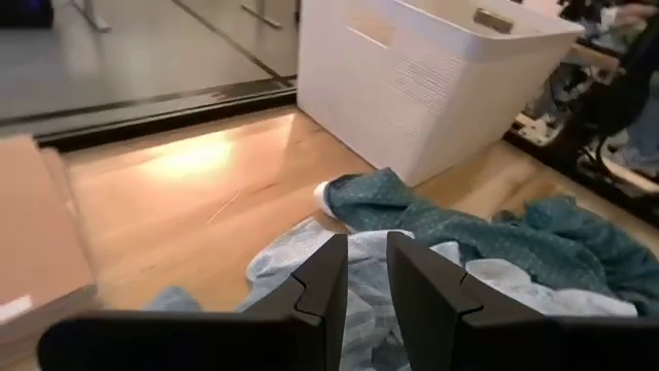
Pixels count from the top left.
- Camera distance of the point at (16,257)? Round it.
- About 27 cm from the camera.
- Roughly how much farther back than the point at (411,162) is the point at (592,96)? Round it.
- by 10 cm
- how much further back is the point at (169,43) compared to the point at (186,91)
Round it.
- The point at (169,43) sits 51 cm further back.
- What's the z-distance of the point at (375,97) from the camera? Round it.
- It's 45 cm away.
- The point at (16,257) and the point at (186,91): distance? Round it.
- Approximately 220 cm.
- Guess how far the point at (248,64) is from the lens. Round it.
- The camera is 276 cm from the point at (248,64).
- Measure the point at (375,97) to the point at (592,96), straight line. Round it.
- My estimate is 39 cm.
